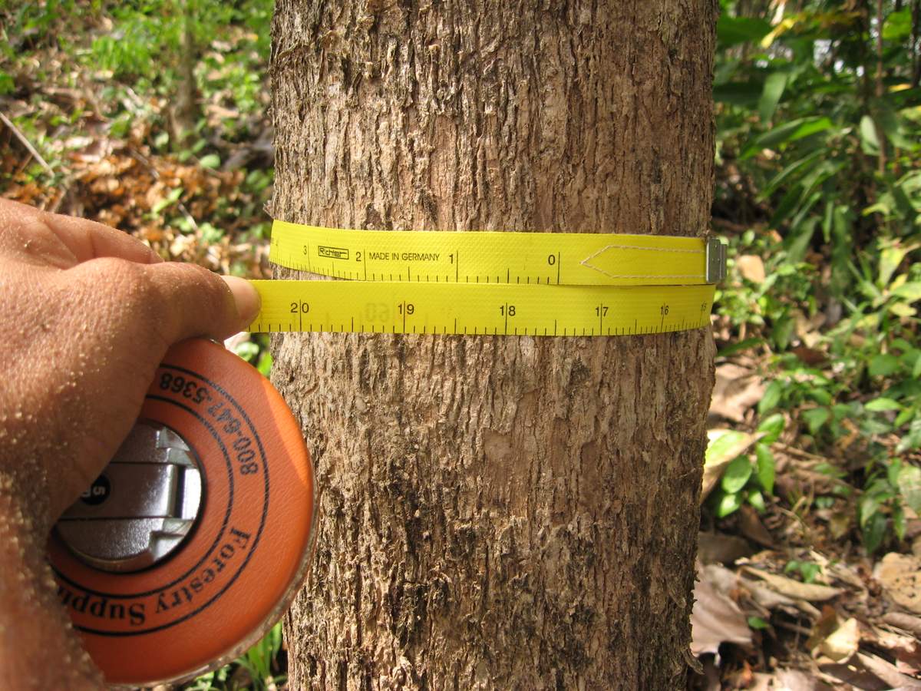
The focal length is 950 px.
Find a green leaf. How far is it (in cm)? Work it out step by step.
Location: (787, 133)
Opposite edges: (742, 153), (830, 120)
Apparent span = sqrt((830 - 742)^2 + (153 - 120)^2) = 94 px
Physical span ≈ 11.3 cm
Distance = focal length * physical span / apparent span = 950 * 11.3 / 94 = 114.2 cm
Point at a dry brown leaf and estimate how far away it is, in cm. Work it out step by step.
Location: (796, 586)
Opposite edges: (742, 568), (836, 596)
Apparent span = sqrt((836 - 742)^2 + (596 - 568)^2) = 98 px
Physical span ≈ 8.8 cm
Distance = focal length * physical span / apparent span = 950 * 8.8 / 98 = 85.3 cm
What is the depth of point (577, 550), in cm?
58.4
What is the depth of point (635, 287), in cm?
58.3
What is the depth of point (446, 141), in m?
0.567
